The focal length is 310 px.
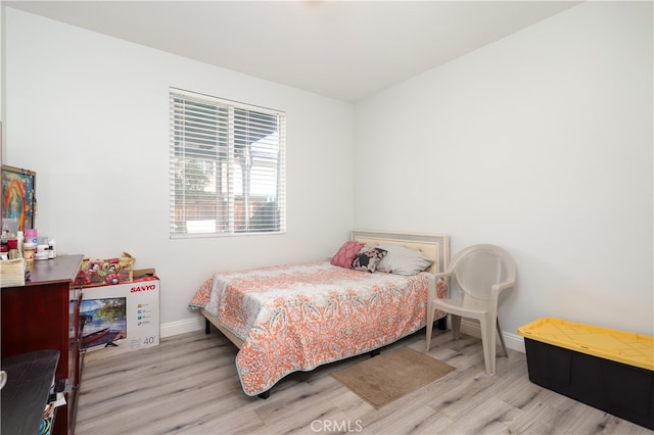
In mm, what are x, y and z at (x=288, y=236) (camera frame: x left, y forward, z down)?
(464, 3801, 229)

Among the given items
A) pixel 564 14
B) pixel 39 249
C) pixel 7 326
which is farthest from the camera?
pixel 564 14

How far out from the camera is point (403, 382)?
7.16 feet

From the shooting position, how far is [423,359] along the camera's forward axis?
8.27 ft

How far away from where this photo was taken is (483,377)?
7.38ft

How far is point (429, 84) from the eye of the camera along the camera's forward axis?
3.38 meters

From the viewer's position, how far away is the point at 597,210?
2.25 meters

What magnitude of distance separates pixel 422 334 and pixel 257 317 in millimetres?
1768

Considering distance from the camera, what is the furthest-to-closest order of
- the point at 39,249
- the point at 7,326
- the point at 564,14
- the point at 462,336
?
the point at 462,336, the point at 564,14, the point at 39,249, the point at 7,326

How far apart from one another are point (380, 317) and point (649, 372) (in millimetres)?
1571

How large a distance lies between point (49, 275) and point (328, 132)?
3320mm

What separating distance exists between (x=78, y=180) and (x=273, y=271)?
185 cm

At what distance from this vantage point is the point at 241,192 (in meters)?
3.50

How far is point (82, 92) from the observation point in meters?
2.62

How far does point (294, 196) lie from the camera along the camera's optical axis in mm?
3836

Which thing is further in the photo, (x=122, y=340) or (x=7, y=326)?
(x=122, y=340)

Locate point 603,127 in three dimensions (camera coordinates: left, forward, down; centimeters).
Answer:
(-196, 223, -64)

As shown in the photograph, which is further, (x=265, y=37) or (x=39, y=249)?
(x=265, y=37)

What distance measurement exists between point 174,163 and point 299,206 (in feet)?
4.82

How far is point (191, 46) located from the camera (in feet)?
9.41

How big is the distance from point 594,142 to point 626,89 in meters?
0.37

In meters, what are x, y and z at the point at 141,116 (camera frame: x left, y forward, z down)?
(1.70, 2.87, -0.92)

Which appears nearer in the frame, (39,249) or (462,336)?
(39,249)
